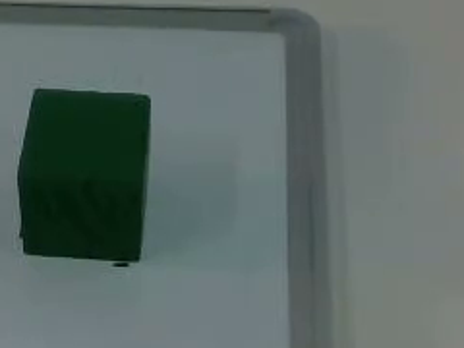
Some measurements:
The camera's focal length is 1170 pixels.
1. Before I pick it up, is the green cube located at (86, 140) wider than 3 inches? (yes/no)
no
